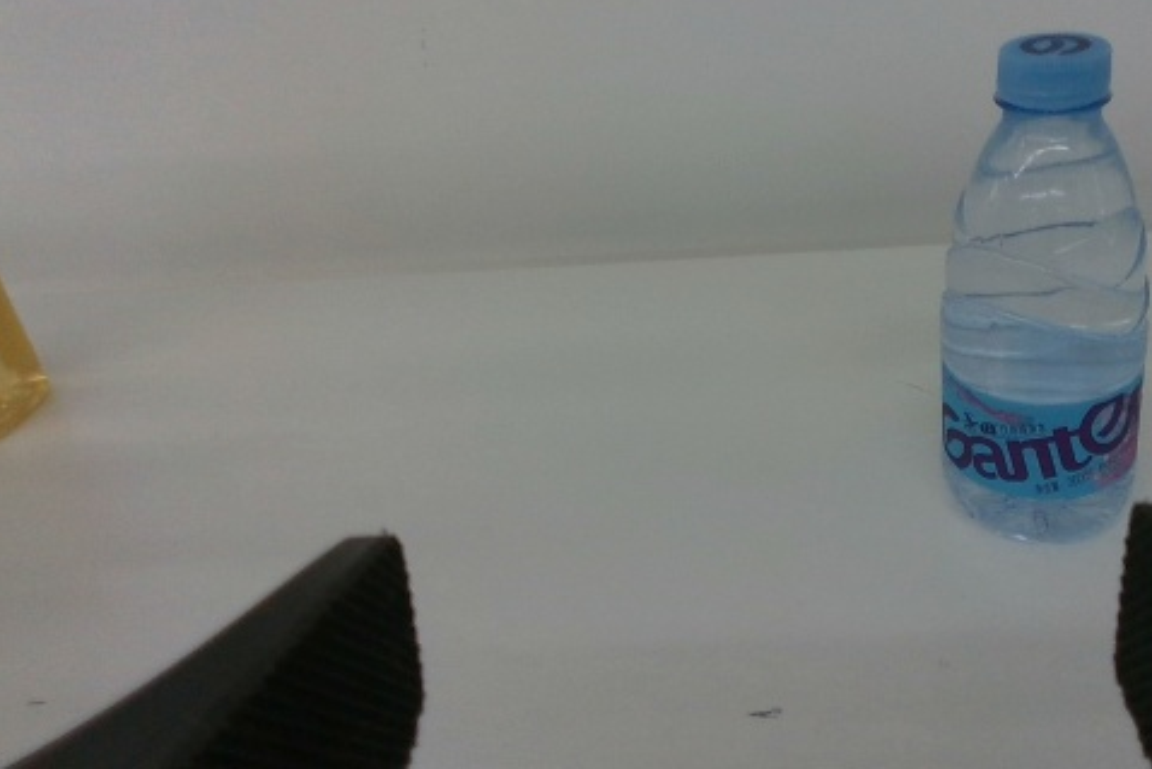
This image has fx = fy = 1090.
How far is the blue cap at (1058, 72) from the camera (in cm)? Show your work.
Actual size ~ 3.1 cm
Edge pixels: (998, 69), (1108, 75)
Size in the image = sqrt((1108 - 998)**2 + (75 - 69)**2) = 110 px
Distance from the camera = focal length * actual size / size in the image = 1090 * 3.1 / 110 = 30.7 cm
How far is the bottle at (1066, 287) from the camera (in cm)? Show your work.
Actual size ~ 6.0 cm
Edge pixels: (947, 281), (1147, 292)
Size in the image = sqrt((1147 - 947)**2 + (292 - 281)**2) = 200 px
Distance from the camera = focal length * actual size / size in the image = 1090 * 6.0 / 200 = 32.7 cm
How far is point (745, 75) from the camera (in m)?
0.616
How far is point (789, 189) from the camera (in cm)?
64.8
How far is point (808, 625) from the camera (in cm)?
35.8
